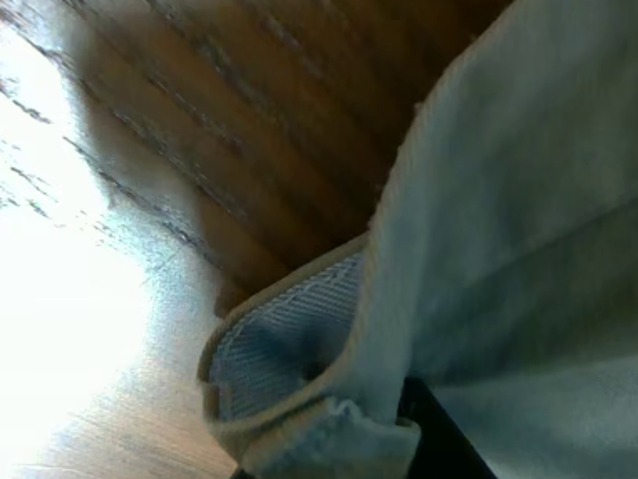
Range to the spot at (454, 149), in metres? Around 0.069 metres.
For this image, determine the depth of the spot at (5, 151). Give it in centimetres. Around 6.8 centimetres.
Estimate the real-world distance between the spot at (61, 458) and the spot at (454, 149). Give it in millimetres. Around 89 millimetres.
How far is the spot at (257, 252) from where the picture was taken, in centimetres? Around 7.9 centimetres.
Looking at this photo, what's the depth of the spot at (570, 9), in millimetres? Around 60 millimetres.
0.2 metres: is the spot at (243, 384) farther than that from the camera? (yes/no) No.
